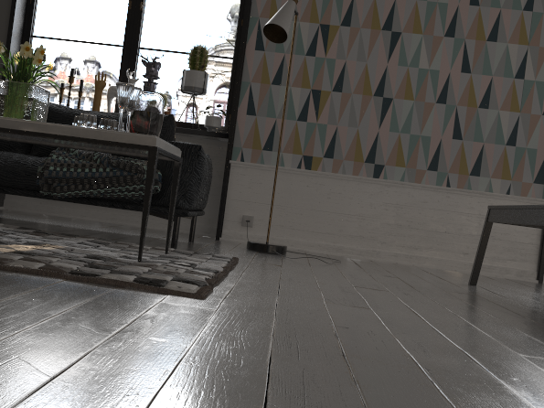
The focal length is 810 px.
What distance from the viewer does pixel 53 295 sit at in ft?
6.63

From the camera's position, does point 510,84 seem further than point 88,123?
Yes

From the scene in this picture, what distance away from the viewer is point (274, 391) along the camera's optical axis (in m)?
1.32

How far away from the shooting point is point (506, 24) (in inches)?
236

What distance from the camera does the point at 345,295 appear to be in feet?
10.2

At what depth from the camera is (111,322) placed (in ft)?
5.73

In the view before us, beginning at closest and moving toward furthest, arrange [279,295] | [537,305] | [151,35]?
[279,295] < [537,305] < [151,35]

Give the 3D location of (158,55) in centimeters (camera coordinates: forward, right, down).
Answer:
(3709, -525, -689)

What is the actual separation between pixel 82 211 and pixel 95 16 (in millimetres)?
32793

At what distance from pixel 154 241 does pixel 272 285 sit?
6.31 feet

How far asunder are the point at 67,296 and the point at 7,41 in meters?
4.50

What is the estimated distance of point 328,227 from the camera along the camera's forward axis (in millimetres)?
5996

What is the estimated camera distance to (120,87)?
11.1 ft

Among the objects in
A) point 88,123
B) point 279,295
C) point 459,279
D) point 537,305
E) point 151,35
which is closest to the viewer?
point 279,295

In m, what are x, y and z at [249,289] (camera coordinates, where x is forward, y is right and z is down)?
(2.83, -0.08, 0.30)

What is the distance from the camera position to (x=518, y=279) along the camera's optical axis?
19.5 feet

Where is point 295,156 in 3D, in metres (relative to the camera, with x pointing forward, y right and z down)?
(6.01, 0.17, -0.35)

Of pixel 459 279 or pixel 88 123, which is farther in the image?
pixel 459 279

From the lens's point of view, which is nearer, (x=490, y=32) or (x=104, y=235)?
(x=104, y=235)

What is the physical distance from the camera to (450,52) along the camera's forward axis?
236 inches

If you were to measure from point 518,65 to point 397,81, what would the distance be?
87cm

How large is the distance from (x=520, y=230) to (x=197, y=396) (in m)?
5.12

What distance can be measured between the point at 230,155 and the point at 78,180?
1892 mm
